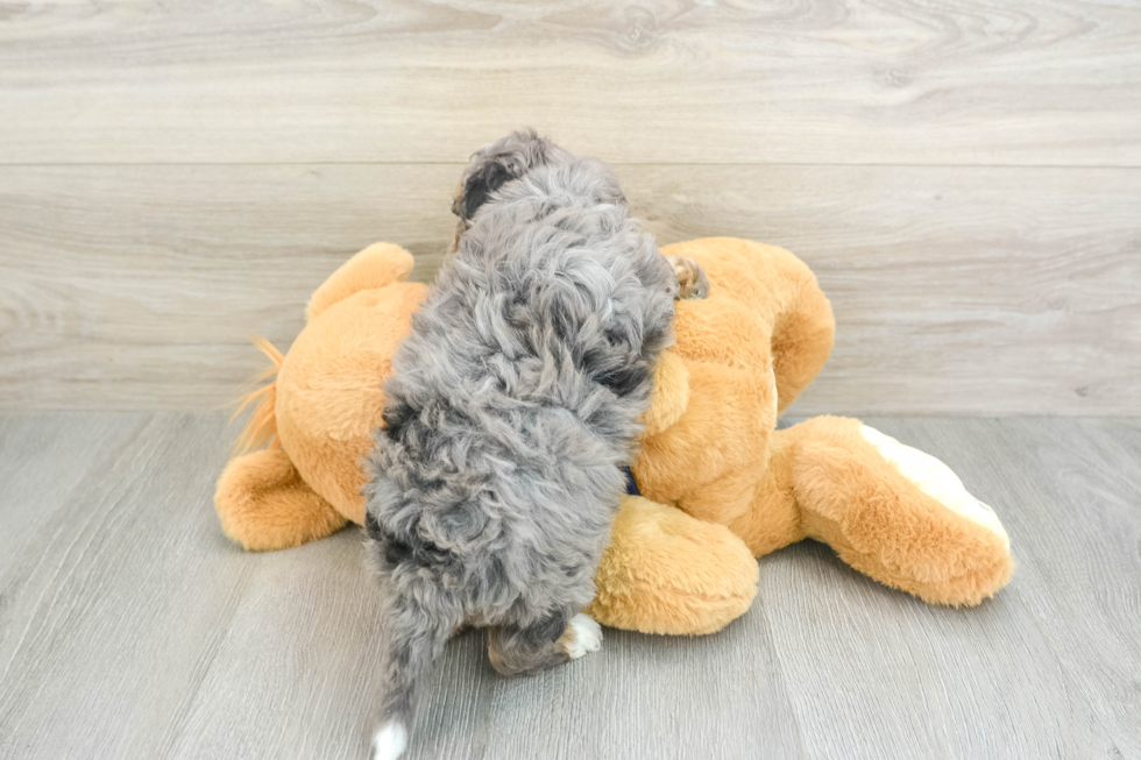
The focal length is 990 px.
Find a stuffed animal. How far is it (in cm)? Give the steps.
Location: (680, 453)
Opposite edges: (249, 400), (994, 517)
Apparent size = √((994 - 249)² + (517 - 400)²) = 754 px
Real size ≈ 51.0 cm
Depth = focal length · real size / apparent size = 990 · 51.0 / 754 = 67.0 cm
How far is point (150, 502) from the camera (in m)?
0.79
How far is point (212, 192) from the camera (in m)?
0.81
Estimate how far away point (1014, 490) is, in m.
0.81
